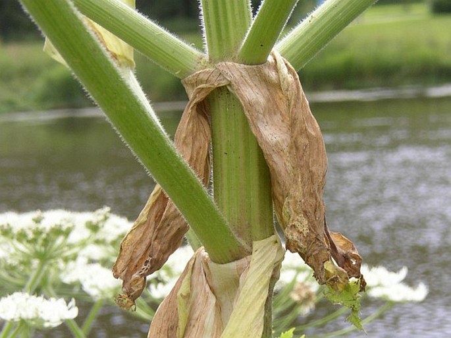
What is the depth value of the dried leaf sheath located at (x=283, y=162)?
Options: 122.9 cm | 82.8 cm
82.8 cm
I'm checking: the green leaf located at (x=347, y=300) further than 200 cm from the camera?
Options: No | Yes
No
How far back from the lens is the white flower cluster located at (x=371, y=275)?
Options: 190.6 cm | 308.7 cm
190.6 cm
